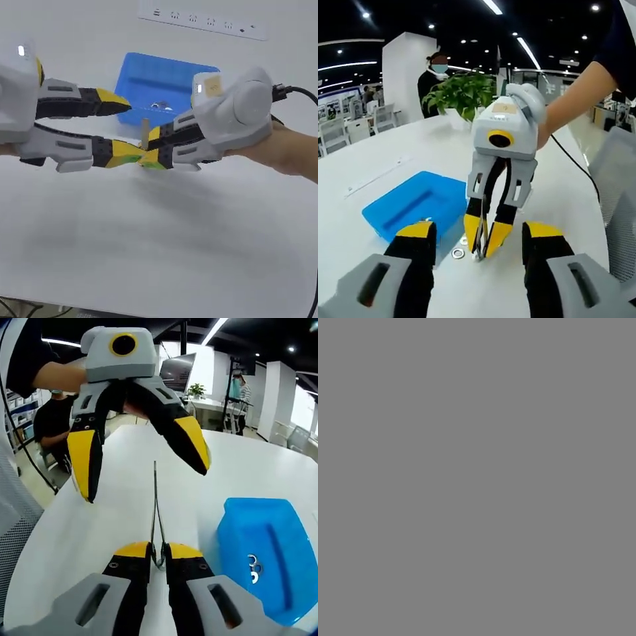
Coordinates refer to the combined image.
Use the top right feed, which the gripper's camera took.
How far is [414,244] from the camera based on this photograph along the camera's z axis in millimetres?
75

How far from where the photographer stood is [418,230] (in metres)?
0.089

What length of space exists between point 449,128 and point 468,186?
0.750 metres

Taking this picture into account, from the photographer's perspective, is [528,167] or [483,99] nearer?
[528,167]

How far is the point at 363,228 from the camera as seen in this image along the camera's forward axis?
21.2 cm

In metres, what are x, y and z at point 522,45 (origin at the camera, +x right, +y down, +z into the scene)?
(1.394, -3.455, 3.614)

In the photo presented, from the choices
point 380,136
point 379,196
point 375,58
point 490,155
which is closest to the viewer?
point 490,155

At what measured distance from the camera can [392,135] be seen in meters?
0.828

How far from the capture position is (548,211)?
0.846 ft

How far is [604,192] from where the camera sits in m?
0.282

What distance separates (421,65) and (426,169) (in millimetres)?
3383

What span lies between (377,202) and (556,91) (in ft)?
19.619

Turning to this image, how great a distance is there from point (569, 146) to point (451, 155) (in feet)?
1.602

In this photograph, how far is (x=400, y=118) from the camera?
2.813 meters

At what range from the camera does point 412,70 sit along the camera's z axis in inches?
104.77

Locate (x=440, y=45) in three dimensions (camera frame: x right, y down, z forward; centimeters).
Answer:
(-107.3, -332.2, 353.4)

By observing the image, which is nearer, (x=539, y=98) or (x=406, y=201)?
(x=539, y=98)

